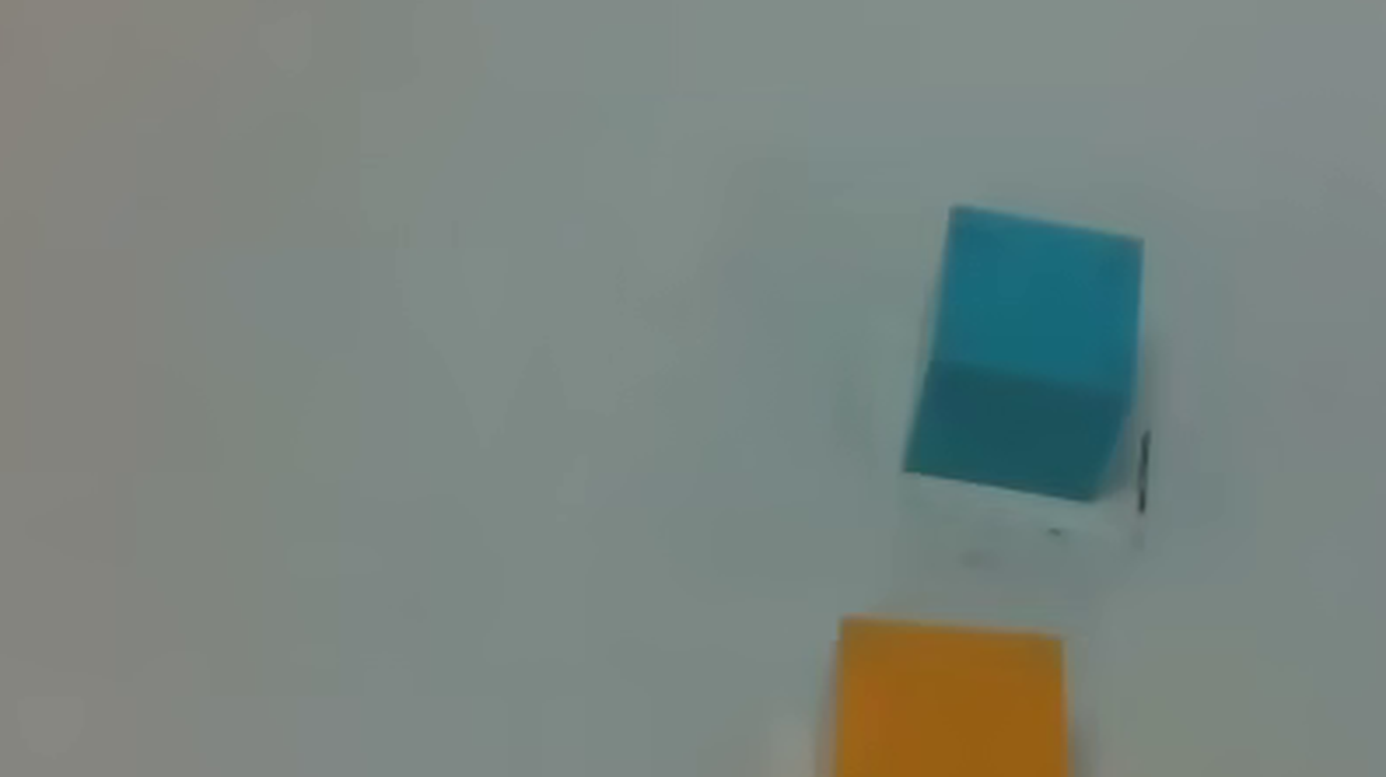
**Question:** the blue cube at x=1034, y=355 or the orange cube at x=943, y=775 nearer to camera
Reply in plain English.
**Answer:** In this photo, of the blue cube at x=1034, y=355 and the orange cube at x=943, y=775, the one closer to the camera is the orange cube.

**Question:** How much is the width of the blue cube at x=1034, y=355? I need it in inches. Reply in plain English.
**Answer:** Side to side, the width of the blue cube at x=1034, y=355 is about 1.6 inches.

